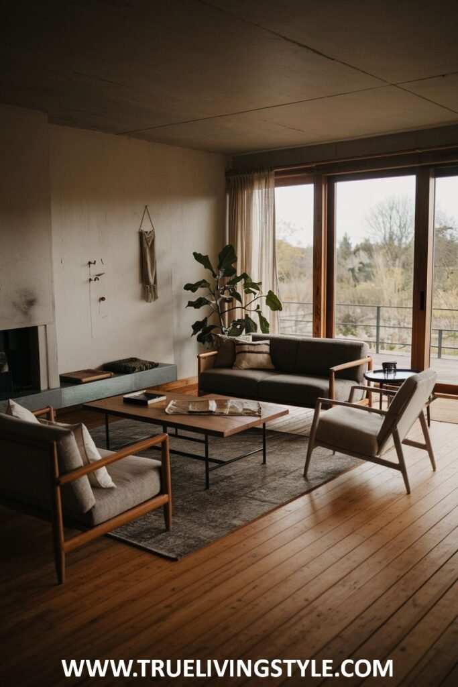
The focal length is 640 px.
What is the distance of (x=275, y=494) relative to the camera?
161 inches

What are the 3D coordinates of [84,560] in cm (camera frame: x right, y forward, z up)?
(-74, 328, -111)

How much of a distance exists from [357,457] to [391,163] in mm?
3893

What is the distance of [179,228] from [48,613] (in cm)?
544

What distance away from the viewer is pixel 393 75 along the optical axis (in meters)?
4.60

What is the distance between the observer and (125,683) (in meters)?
2.33

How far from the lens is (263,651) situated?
249 centimetres

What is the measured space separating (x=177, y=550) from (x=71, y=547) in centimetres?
59

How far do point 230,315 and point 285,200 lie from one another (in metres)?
1.59

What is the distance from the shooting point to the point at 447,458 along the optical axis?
15.9 feet

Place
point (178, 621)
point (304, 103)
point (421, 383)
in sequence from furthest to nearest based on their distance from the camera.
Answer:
point (304, 103), point (421, 383), point (178, 621)

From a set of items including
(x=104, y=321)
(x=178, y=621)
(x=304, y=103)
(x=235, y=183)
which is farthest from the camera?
(x=235, y=183)

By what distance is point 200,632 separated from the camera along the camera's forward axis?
2.62 meters

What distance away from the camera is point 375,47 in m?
3.99

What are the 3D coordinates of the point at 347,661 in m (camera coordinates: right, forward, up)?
(0.45, 2.44, -1.21)

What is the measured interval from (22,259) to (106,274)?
129 centimetres

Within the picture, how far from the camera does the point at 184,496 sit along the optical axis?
410cm

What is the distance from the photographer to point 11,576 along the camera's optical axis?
309 centimetres

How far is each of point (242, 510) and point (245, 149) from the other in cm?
514

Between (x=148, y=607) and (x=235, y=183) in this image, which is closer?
(x=148, y=607)

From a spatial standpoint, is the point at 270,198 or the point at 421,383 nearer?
the point at 421,383

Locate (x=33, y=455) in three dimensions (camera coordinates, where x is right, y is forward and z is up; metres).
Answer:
(-0.94, 3.09, -0.54)

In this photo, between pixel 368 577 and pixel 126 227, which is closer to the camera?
pixel 368 577
